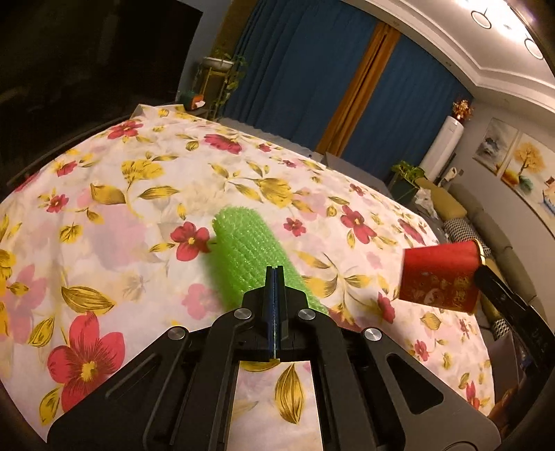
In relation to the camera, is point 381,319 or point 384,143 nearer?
point 381,319

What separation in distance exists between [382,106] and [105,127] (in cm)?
317.1

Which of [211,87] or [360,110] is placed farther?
[360,110]

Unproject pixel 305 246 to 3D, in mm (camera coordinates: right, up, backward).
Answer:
(33, -27, -228)

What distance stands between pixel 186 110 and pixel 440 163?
333.3cm

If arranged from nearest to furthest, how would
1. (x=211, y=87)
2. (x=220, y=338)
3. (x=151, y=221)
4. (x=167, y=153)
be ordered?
(x=220, y=338) < (x=151, y=221) < (x=167, y=153) < (x=211, y=87)

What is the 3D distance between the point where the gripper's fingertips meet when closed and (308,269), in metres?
0.080

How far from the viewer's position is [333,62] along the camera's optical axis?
2.206 metres

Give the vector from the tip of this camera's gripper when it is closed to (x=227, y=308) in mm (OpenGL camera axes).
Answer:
(-35, -30, -13)

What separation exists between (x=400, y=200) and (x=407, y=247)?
1.039 m

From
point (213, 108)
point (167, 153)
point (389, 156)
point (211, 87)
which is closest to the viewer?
point (167, 153)

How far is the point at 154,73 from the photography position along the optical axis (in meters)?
0.959

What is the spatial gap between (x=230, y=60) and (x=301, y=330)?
218.1cm

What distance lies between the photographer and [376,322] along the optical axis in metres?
0.177

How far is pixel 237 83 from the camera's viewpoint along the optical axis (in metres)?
1.814

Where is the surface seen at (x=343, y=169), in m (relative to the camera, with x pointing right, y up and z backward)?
(0.541, 0.406, -1.588)

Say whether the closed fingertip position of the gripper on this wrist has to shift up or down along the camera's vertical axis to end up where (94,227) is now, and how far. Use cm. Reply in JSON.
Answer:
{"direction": "up", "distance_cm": 2.9}

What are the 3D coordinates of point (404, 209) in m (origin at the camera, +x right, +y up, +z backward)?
(0.336, 0.031, -0.475)

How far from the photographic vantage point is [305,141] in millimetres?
2932

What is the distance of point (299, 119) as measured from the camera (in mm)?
2763

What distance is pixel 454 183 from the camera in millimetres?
2184

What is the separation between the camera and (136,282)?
127mm

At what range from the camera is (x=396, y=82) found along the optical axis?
215.6 cm

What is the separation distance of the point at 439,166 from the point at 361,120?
4.596 feet

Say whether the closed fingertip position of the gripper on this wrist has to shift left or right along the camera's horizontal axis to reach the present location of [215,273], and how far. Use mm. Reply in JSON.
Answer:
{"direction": "left", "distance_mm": 48}

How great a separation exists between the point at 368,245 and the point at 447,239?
2027mm

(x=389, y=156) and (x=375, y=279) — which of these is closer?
(x=375, y=279)
